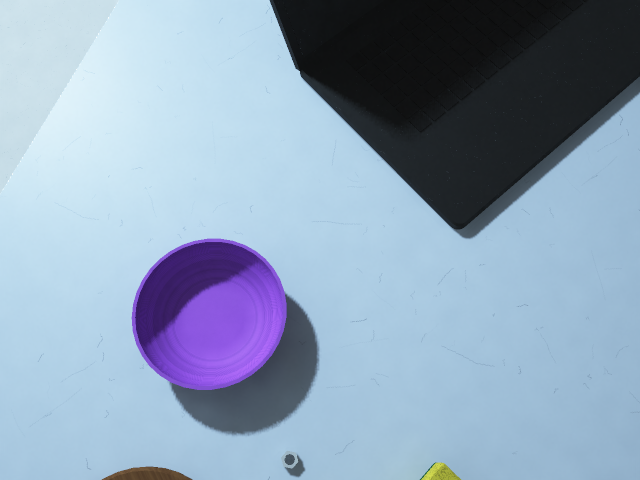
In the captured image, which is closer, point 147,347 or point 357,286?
point 147,347

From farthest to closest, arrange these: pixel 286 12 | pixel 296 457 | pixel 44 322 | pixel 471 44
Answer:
pixel 471 44, pixel 286 12, pixel 44 322, pixel 296 457

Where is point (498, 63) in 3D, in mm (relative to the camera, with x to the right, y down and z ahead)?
(185, -183, 629)

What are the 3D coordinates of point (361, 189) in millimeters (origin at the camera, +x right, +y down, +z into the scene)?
(41, -49, 594)

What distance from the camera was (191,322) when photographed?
54.4 cm

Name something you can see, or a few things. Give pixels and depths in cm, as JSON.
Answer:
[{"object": "bowl", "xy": [209, 314], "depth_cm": 54.7}]

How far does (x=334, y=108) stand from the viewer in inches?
24.37

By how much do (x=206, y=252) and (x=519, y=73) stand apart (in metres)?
0.367

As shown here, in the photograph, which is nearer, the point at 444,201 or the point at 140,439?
the point at 140,439

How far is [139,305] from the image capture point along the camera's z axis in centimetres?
52.4

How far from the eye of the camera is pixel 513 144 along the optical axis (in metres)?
0.598

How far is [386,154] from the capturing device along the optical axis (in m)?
0.594

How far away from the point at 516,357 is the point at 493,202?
15.0cm

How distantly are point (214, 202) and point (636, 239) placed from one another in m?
0.405

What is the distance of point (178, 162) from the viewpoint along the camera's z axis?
60.3cm

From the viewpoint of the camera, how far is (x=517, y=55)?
634mm

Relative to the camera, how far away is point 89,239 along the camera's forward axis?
0.575m

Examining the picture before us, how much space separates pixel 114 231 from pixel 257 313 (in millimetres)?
161
